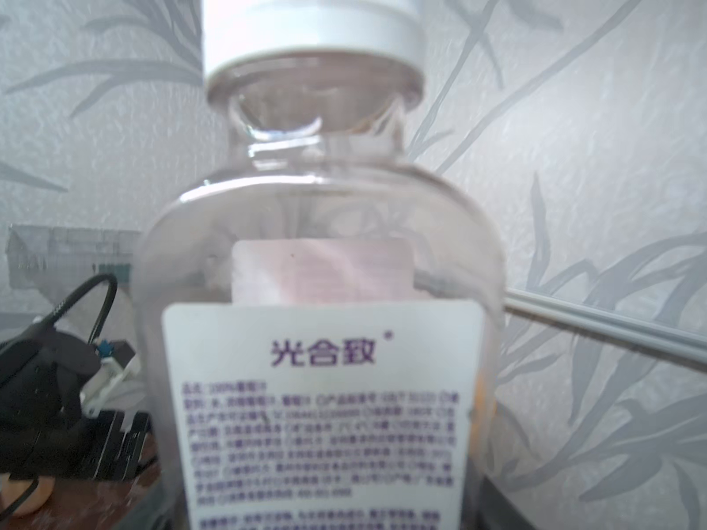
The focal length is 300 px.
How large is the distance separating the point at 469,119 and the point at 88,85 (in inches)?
28.66

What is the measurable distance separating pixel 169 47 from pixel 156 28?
0.034 meters

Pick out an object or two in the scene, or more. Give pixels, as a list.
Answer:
- clear bottle [321, 206]
- matt paper label [321, 414]

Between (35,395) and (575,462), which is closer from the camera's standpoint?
(35,395)

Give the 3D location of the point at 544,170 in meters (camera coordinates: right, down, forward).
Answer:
(0.326, -0.153, 0.561)

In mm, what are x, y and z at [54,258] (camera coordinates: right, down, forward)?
(-569, -12, 503)

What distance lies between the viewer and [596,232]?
52.3 cm

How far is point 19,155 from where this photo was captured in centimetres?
44.9

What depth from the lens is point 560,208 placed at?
21.63 inches

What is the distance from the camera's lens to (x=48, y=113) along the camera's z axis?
0.465 meters

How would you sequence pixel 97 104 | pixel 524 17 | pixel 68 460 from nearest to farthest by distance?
1. pixel 68 460
2. pixel 97 104
3. pixel 524 17

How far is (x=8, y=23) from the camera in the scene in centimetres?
41.5

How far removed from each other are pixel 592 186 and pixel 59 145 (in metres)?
0.912

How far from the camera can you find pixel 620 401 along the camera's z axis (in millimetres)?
515

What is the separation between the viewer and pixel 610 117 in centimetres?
50.7

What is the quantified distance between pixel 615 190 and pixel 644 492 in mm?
429

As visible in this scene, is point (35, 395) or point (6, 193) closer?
point (35, 395)

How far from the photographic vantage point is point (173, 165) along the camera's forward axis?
24.49 inches
